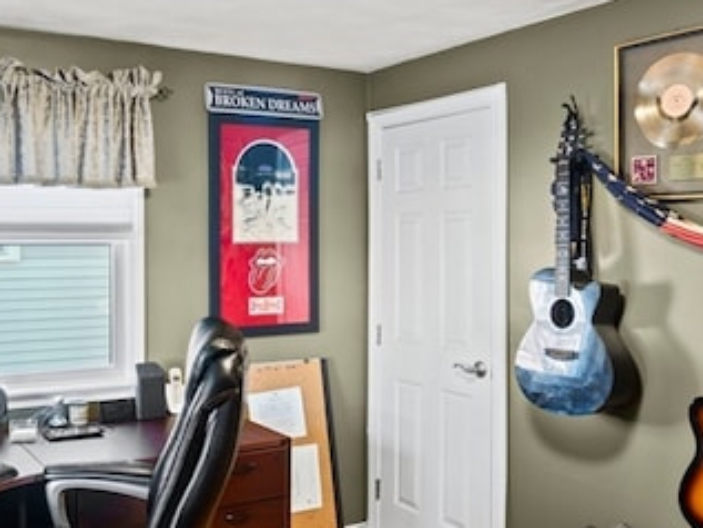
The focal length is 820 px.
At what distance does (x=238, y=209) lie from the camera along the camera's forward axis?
371cm

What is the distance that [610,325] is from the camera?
2983mm

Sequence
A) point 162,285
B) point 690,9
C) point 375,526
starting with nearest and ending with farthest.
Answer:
point 690,9, point 162,285, point 375,526

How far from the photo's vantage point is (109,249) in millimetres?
3380

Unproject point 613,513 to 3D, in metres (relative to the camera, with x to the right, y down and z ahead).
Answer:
(0.87, 0.84, 3.08)

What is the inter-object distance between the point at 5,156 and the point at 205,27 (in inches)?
36.6

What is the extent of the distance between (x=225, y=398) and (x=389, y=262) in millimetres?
2127

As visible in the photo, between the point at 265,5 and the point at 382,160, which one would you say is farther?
the point at 382,160

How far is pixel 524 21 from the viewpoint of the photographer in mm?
3201

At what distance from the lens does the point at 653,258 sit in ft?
9.51

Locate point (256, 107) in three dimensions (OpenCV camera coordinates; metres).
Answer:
(-0.44, -0.72, 3.72)

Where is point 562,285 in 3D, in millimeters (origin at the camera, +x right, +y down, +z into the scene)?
(711, 63, 2996)

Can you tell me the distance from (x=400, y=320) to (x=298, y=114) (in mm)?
1085

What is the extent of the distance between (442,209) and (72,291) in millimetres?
1642

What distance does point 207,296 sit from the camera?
3.64m

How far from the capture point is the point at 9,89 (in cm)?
298

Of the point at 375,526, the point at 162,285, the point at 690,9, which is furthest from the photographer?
the point at 375,526

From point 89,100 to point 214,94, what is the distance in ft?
2.02

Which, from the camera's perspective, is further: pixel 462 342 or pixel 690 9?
pixel 462 342

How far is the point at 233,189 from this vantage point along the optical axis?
3692 millimetres

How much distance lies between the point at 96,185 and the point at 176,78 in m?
0.63

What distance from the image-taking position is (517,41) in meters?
3.32
